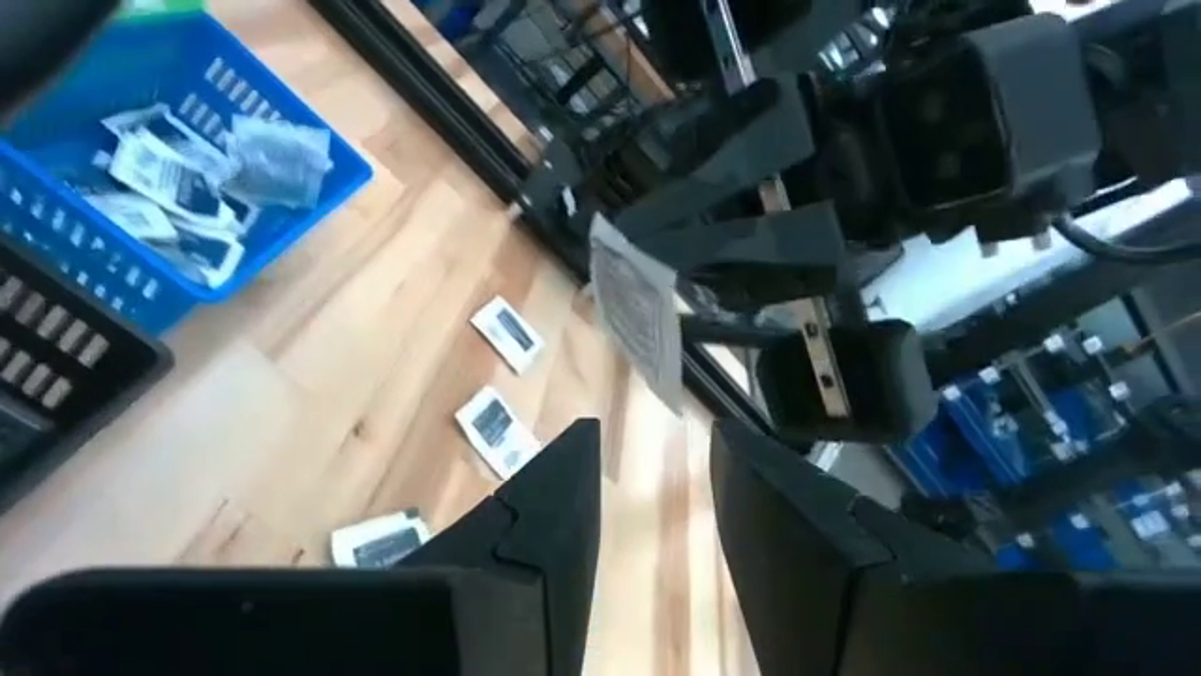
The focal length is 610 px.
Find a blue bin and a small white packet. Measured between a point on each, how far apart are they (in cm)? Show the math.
Blue bin: at (173, 62), depth ≈ 30.6 cm
Small white packet: at (498, 322), depth ≈ 46.1 cm
Offset across the image ≈ 18.8 cm
Depth offset = 46.1 − 30.6 = 15.5 cm
Total distance = √(offset across the image² + depth offset²) = √(18.8² + 15.5²) = 24.4 cm
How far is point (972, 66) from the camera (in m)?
0.168
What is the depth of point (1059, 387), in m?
4.230
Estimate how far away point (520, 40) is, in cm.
287.5
